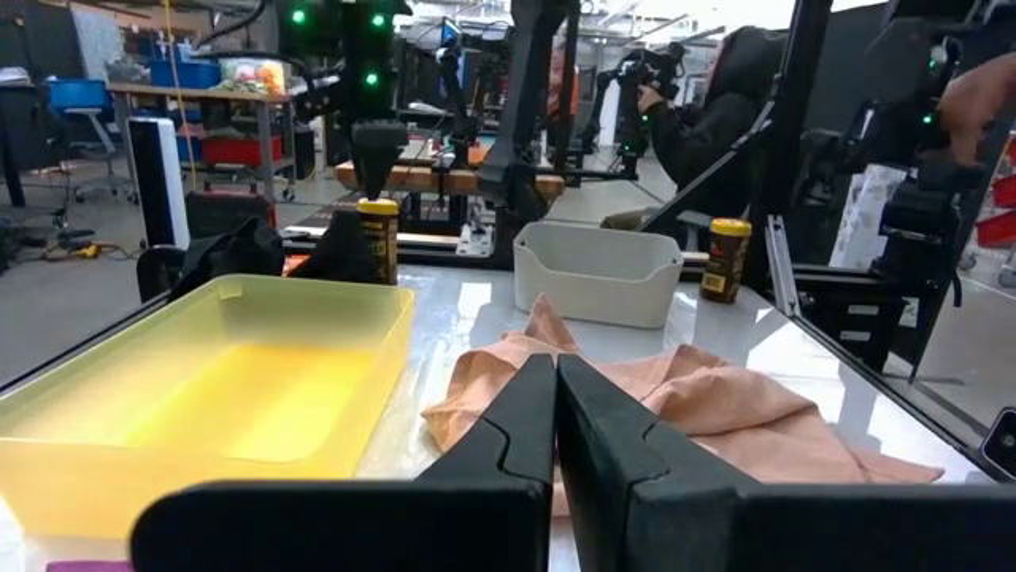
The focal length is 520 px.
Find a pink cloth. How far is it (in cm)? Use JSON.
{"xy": [746, 418], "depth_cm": 41.1}
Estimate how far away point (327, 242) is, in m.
0.578
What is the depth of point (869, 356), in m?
0.824
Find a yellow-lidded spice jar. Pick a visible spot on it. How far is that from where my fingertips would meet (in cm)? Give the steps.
Where the fingertips would meet: at (559, 381), depth ~ 11.0 cm
Yellow-lidded spice jar: at (732, 231), depth ~ 66.0 cm
Ahead = object depth - fingertip depth = 66.0 - 11.0 = 55.0 cm
Right of the fingertips ~ 27.4 cm
Down from the fingertips ~ -9.6 cm
Distance = sqrt(ahead**2 + right**2 + down**2) = sqrt(55.0**2 + 27.4**2 + (-9.6)**2) = 62.2 cm
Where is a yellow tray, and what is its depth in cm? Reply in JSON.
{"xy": [234, 390], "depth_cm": 42.3}
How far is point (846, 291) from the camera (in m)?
0.777
